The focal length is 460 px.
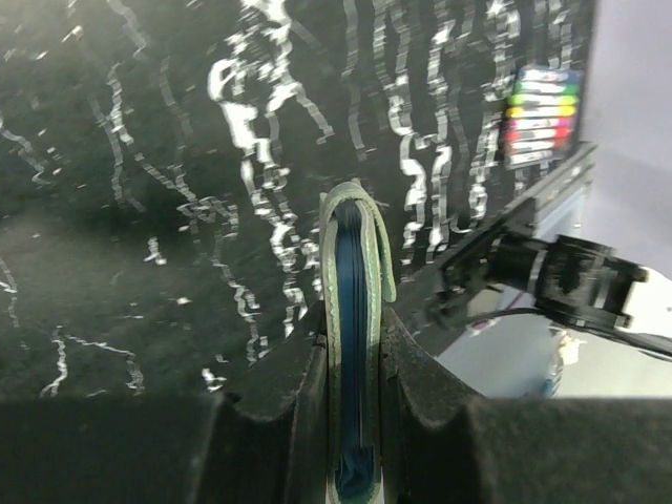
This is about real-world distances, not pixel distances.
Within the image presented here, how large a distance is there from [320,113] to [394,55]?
3.15 inches

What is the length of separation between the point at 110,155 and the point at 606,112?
0.653 metres

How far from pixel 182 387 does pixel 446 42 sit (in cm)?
32.3

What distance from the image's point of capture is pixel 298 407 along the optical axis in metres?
0.065

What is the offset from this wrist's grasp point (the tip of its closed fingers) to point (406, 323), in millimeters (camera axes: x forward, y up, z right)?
(297, -52, 64)

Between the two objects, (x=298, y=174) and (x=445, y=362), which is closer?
(x=298, y=174)

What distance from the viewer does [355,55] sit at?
301 mm

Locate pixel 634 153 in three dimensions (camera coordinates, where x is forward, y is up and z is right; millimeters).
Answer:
(620, 140, 427)

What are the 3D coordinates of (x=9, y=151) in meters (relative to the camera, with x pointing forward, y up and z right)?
(0.190, 0.041, -0.132)

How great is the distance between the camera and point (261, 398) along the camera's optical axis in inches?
2.87

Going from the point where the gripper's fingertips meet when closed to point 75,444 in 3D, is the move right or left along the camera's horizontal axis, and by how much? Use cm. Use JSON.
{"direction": "left", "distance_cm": 2.4}

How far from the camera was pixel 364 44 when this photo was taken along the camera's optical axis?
0.999 feet

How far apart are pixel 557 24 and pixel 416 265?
0.318 meters

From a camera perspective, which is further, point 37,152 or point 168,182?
point 168,182

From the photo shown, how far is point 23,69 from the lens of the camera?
0.186 metres

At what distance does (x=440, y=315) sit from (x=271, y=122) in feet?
0.957

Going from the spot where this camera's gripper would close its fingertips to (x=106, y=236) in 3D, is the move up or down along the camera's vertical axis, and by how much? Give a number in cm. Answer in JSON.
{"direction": "up", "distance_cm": 2.6}

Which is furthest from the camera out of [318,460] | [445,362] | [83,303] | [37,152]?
[445,362]

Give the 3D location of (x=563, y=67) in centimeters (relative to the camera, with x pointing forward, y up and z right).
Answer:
(52.7, 22.1, 27.3)

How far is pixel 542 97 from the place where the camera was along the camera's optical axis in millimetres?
480

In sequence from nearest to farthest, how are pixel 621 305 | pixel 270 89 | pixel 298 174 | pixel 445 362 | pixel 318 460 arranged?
pixel 318 460 → pixel 270 89 → pixel 298 174 → pixel 621 305 → pixel 445 362

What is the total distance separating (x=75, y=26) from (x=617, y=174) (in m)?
0.701

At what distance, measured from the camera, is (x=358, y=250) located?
107mm

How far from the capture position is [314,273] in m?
0.334

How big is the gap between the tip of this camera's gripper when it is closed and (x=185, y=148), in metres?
0.144

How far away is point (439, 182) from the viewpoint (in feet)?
1.353

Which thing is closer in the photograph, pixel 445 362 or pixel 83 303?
pixel 83 303
